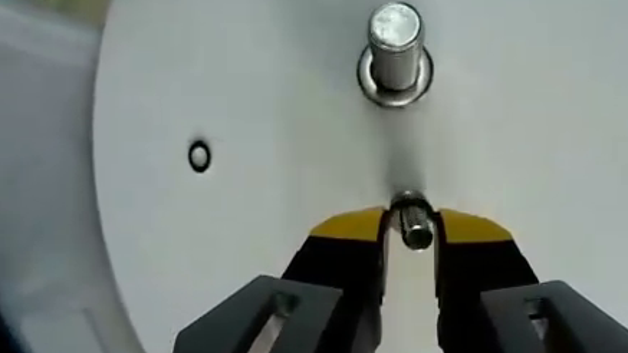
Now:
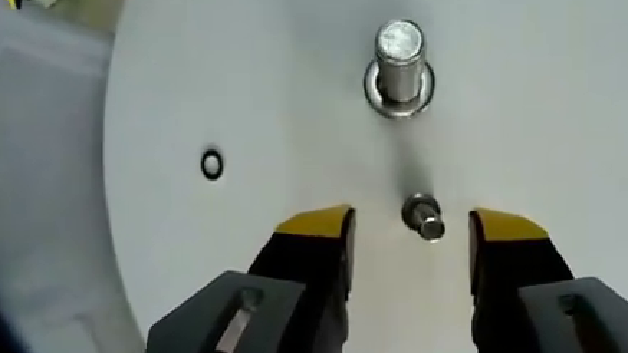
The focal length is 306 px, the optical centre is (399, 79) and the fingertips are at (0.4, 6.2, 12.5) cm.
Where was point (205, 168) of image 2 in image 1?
[192, 160]
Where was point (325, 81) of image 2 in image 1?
[318, 70]
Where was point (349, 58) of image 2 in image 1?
[343, 44]
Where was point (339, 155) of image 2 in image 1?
[331, 148]
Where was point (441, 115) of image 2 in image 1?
[438, 104]
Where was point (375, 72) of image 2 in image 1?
[369, 59]
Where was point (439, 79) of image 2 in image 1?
[437, 66]
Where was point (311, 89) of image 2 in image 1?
[302, 77]
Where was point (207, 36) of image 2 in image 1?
[197, 22]
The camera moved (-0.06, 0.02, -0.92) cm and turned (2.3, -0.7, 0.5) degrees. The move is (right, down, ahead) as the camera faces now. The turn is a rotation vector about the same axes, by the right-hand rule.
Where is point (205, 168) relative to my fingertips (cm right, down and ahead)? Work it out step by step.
In image 1: (192, 160)
Lens distortion: too large to triangulate
Depth ≈ 15.6 cm
Right of the camera ≈ -12.0 cm
Down from the camera ≈ 5.5 cm
Offset = (right, down, depth) - fingertips = (-12.0, 5.5, 15.6) - (0.4, 6.2, 12.5) = (-12.4, -0.7, 3.1) cm
Between the fingers? no
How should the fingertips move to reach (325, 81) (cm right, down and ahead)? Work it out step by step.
In image 1: (318, 70)
Lens distortion: small
Without the rotation = (318, 70) rotated by (-2.3, 0.7, -0.5) degrees = (322, 83)
Parallax in x = 322 - 325 = -3 px, too small to triangulate
Depth ≈ 17.4 cm
Right of the camera = (x - centre x) × depth / focal length = (325 - 399) × 17.4 / 306 = -4.2 cm
Down from the camera = (y - centre y) × depth / focal length = (81 - 79) × 17.4 / 306 = 0.1 cm
Offset = (right, down, depth) - fingertips = (-4.2, 0.1, 17.4) - (0.4, 6.2, 12.5) = (-4.6, -6.1, 4.9) cm
Between the fingers? no
